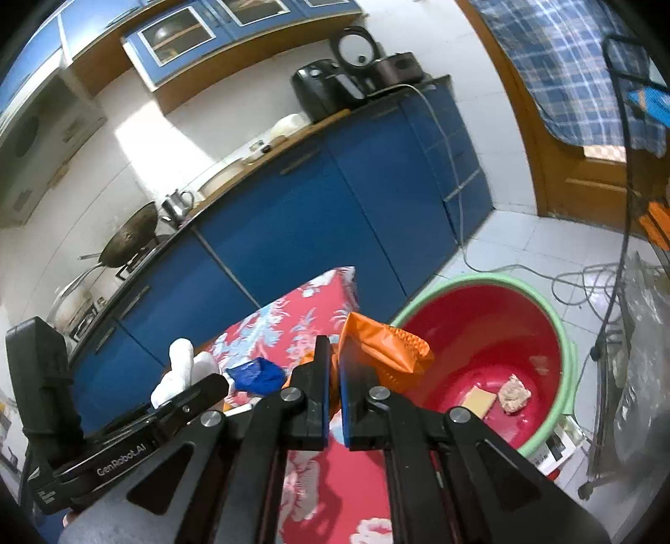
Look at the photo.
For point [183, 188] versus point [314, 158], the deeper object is point [183, 188].
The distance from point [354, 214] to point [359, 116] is thirty-five centimetres.
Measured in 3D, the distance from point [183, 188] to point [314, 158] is sixty-eight centimetres.
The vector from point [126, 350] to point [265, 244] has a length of fifty-eight centimetres.
